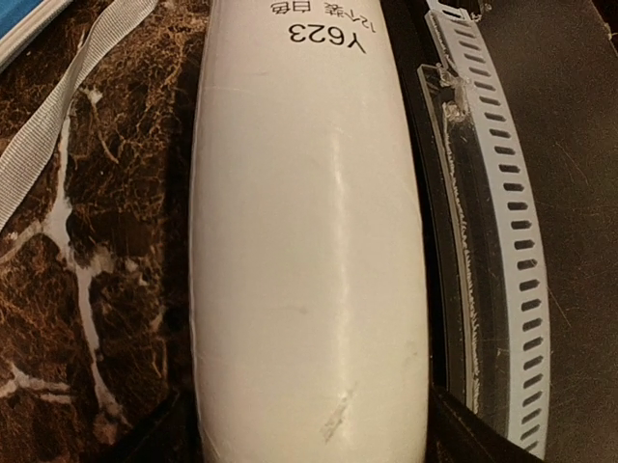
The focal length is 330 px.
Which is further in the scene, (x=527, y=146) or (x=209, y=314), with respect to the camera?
(x=527, y=146)

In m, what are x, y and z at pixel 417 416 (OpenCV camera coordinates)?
(0.027, 0.043, 0.066)

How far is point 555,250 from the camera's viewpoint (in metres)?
0.158

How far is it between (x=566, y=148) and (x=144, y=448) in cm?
27.9

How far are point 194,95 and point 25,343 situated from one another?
12.6 centimetres

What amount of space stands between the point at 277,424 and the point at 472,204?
136mm

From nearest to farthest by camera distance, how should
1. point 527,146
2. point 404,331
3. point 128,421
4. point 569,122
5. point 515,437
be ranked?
1. point 404,331
2. point 128,421
3. point 515,437
4. point 527,146
5. point 569,122

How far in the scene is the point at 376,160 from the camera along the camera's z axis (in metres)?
0.071

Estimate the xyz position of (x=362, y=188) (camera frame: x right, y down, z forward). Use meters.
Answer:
(0.013, -0.009, 0.068)

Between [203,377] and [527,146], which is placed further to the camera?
[527,146]

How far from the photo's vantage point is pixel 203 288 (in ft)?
0.225

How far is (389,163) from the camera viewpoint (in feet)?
0.239

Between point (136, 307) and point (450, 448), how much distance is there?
0.110 metres

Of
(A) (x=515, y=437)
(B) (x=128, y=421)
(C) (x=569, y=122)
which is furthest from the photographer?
(C) (x=569, y=122)

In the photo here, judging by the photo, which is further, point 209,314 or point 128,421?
point 128,421

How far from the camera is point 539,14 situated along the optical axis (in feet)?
0.728

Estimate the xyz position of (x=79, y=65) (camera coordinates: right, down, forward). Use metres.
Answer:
(-0.102, -0.078, 0.116)

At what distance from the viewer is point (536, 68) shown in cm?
19.2

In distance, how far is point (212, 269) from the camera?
0.067 meters

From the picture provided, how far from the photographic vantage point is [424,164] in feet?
0.477

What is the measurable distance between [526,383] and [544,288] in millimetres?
54

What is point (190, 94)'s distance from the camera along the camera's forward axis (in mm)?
129
